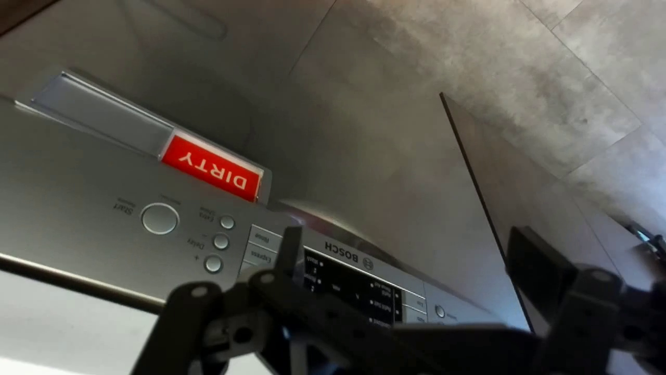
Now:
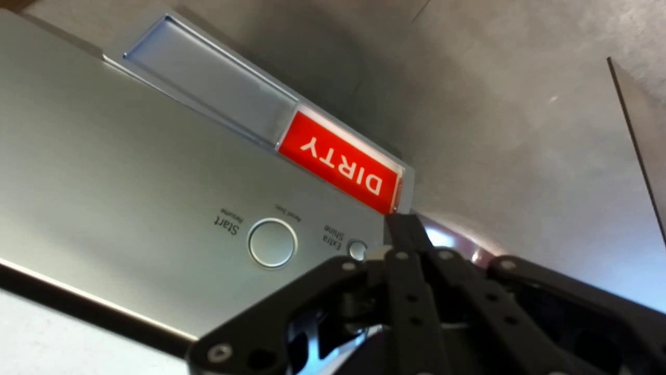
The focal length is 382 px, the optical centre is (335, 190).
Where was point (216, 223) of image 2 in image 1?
[115, 207]
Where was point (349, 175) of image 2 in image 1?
[220, 176]
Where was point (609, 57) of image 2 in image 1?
[441, 92]
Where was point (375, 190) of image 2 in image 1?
[241, 186]
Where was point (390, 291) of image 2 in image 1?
on the gripper
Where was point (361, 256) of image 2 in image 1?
[230, 226]
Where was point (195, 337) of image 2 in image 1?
[104, 283]
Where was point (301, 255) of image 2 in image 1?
[182, 226]
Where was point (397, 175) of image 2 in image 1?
[259, 175]
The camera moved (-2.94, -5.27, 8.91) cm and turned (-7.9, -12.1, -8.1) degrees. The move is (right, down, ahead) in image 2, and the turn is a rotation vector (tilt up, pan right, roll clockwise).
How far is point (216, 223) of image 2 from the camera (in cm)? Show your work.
In image 1: (115, 207)
Lens distortion: small
Without the rotation = (115, 207) rotated by (7.9, 12.1, 8.1) degrees = (214, 132)
Parallax in y = 132 - 223 = -91 px
Pixels from centre = 132 - 190 = -58 px
Depth = (focal length × move down - pixels from centre × move ahead) / parallax = (382 × (-5.27) - (-58) × 8.91) / (-91) = (-2013.14 - (-516.78)) / (-91) = -1496.36 / (-91) = 16.4 cm
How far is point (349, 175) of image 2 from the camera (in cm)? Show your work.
In image 1: (220, 176)
Lens distortion: small
Without the rotation = (220, 176) rotated by (7.9, 12.1, 8.1) degrees = (309, 114)
Parallax in y = 114 - 175 = -61 px
Pixels from centre = 114 - 190 = -76 px
Depth = (focal length × move down - pixels from centre × move ahead) / parallax = (382 × (-5.27) - (-76) × 8.91) / (-61) = (-2013.14 - (-677.16)) / (-61) = -1335.98 / (-61) = 21.9 cm
